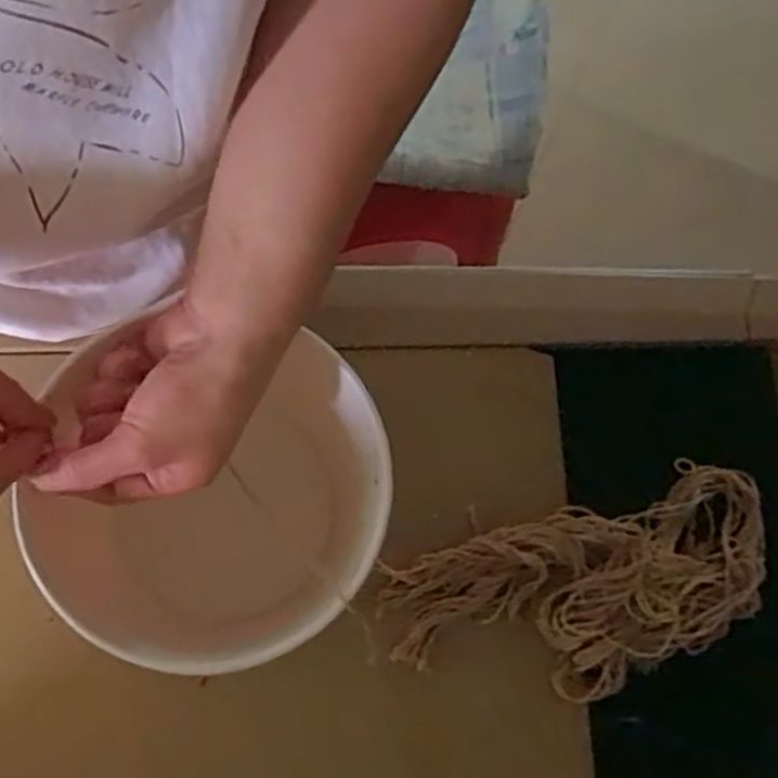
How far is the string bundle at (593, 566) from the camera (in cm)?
44.2
